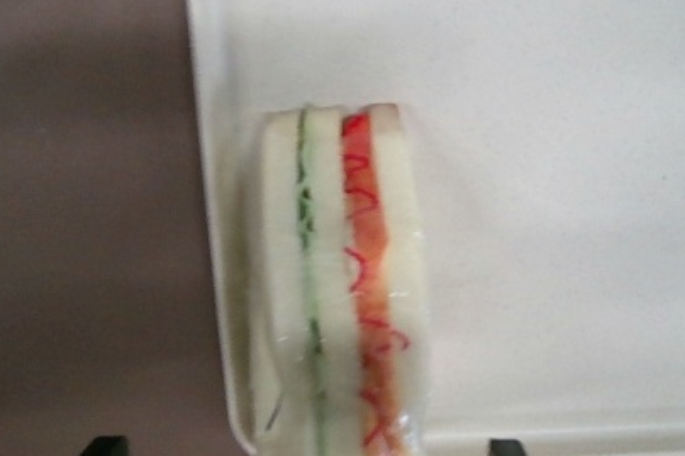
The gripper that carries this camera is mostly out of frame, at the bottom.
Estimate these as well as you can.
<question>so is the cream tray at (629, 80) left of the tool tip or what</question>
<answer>No</answer>
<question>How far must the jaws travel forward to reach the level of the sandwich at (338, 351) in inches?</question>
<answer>That'd be 1.6 inches.</answer>
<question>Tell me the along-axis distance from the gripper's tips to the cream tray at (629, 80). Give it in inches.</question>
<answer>3.7 inches from the fingertips.</answer>
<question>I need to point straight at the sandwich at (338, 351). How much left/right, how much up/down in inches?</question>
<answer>Jog 0.2 inches to the right and 0.5 inches up.</answer>
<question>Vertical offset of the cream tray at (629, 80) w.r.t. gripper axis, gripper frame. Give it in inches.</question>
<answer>Nudge it 3.8 inches up.</answer>
